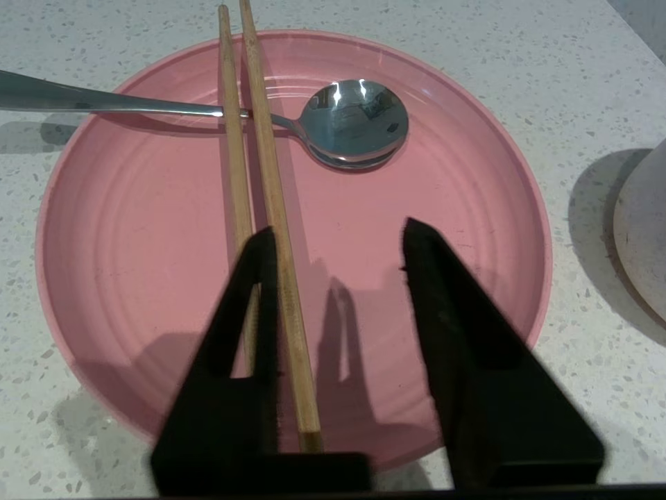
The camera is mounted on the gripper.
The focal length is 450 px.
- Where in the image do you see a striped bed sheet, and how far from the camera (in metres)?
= not visible
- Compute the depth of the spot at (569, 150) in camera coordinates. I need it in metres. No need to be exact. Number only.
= 0.25
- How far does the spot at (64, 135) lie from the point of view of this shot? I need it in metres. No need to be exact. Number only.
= 0.22
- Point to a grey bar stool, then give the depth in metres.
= not visible
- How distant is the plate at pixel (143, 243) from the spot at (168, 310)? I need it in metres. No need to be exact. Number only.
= 0.03
